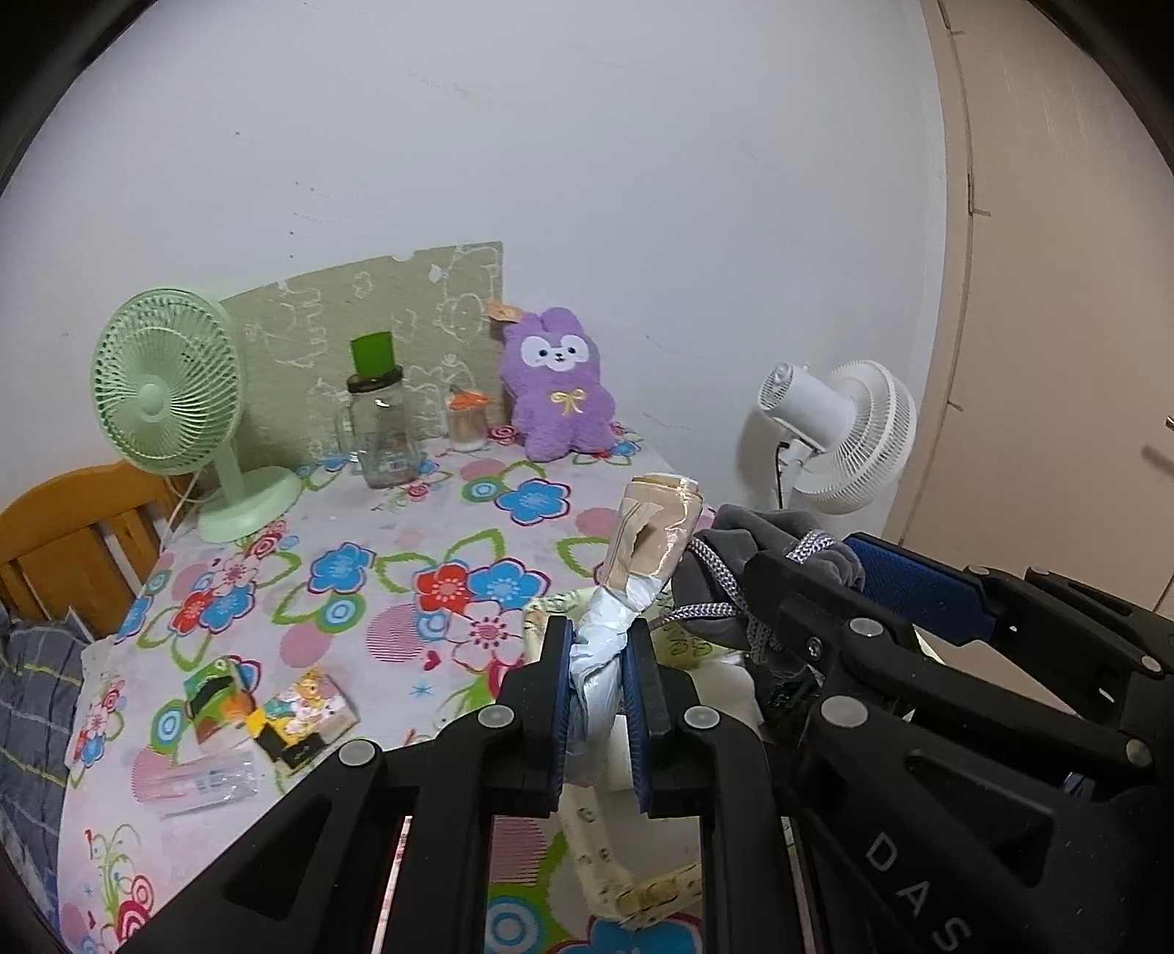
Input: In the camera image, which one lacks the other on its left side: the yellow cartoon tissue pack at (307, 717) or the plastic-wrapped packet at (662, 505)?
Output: the yellow cartoon tissue pack
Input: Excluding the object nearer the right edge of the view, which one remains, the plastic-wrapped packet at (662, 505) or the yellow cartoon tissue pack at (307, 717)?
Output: the yellow cartoon tissue pack
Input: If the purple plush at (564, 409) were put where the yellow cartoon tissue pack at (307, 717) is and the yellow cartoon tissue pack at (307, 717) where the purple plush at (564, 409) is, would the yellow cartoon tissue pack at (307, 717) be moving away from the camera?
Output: yes
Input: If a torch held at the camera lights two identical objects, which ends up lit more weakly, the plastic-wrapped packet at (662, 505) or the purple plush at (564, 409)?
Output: the purple plush
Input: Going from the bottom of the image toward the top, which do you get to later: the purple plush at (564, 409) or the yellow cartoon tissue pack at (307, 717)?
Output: the purple plush
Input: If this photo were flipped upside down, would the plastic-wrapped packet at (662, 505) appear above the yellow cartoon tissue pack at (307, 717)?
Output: no
